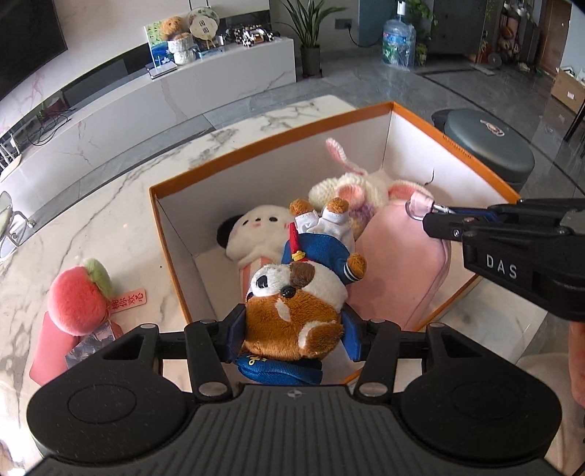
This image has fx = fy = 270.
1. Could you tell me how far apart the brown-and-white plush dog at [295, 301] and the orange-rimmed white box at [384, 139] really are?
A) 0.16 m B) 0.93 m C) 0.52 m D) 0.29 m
D
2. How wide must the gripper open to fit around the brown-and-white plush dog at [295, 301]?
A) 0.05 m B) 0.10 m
A
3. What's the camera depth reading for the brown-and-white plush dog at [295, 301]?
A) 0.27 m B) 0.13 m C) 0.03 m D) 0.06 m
B
